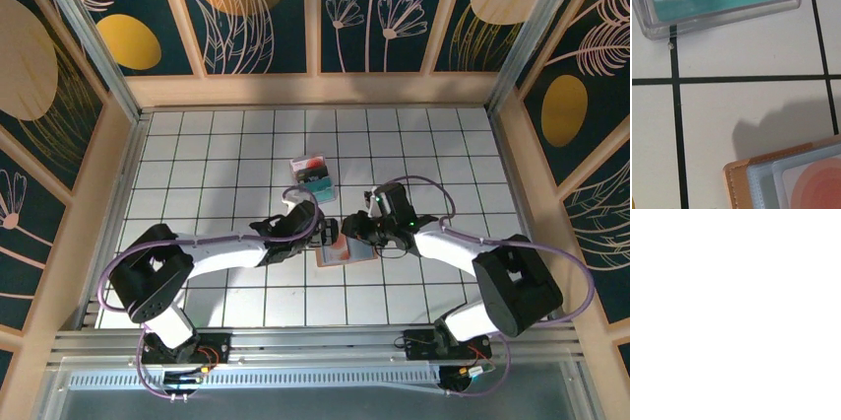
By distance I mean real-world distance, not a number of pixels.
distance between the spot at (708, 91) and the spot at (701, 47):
2.7 cm
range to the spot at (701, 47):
15.6 cm
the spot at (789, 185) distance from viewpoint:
13.8 cm
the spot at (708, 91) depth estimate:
15.1 cm
